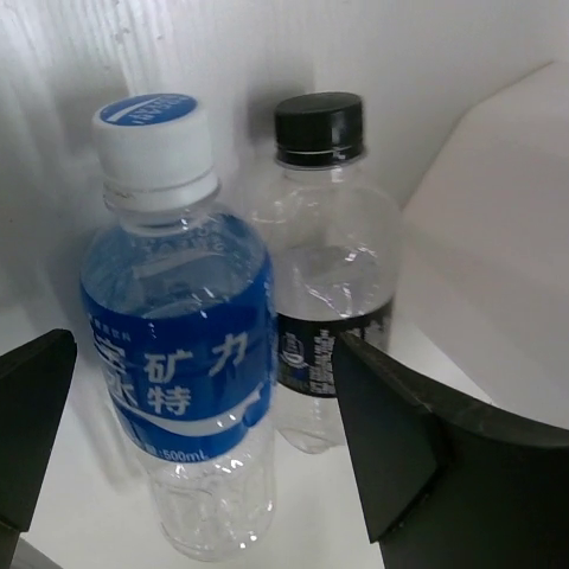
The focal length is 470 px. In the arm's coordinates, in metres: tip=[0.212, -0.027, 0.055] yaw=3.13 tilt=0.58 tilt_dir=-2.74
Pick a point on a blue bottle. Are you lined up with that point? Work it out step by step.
Blue bottle: at (177, 277)
Where the gripper would land: (200, 341)
Offset right in the image ≈ -0.007 m
Offset up in the image ≈ 0.028 m
Image right, in the arm's axes = (cos(yaw), sin(yaw)) = (cos(3.13), sin(3.13)) = (-1.000, 0.012)
Image up, in the arm's axes = (-sin(yaw), cos(yaw)) = (-0.012, -1.000)
Move = offset right × image right + offset up × image up = -0.007 × (-1.000, 0.012) + 0.028 × (-0.012, -1.000) = (0.007, -0.028) m
Target = tip + move = (0.212, -0.027) + (0.007, -0.028) = (0.219, -0.055) m
Length of the move = √(0.007² + (-0.028)²) = 0.029 m
Lined up (within 0.02 m)? 0.029 ≥ 0.02, so no
